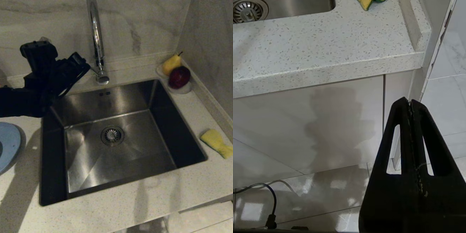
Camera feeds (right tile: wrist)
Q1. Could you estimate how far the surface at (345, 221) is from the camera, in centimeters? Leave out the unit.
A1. 120.3

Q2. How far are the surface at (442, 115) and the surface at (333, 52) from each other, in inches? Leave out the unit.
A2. 14.1

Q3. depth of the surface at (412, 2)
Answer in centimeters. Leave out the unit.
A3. 31.4

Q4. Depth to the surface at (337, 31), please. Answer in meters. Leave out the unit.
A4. 0.348

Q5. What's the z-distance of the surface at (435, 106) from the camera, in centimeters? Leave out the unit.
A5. 49.4

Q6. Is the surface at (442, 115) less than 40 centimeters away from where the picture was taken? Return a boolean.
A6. false

